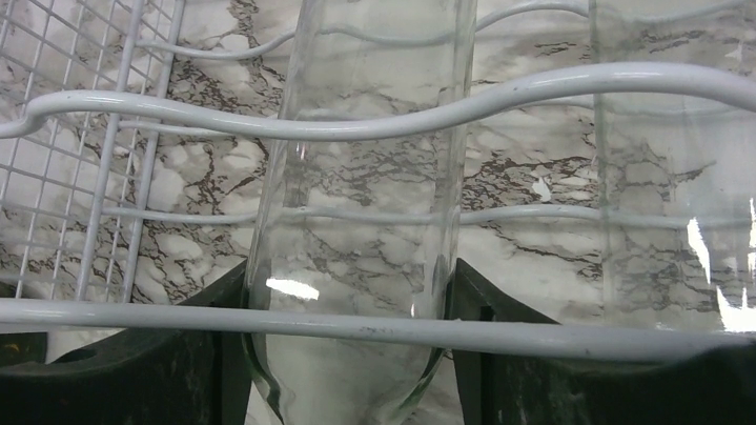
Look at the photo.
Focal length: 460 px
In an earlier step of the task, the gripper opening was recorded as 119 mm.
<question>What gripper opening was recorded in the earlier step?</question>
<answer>The recorded gripper opening was 119 mm.</answer>
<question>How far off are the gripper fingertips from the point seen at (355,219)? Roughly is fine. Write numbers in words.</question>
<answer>four centimetres</answer>
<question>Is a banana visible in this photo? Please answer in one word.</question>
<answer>No</answer>
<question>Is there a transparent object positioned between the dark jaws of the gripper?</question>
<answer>Yes, a transparent object is positioned between the dark jaws.</answer>
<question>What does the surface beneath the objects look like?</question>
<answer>The surface is pale with a dark, marble-like veined pattern.</answer>
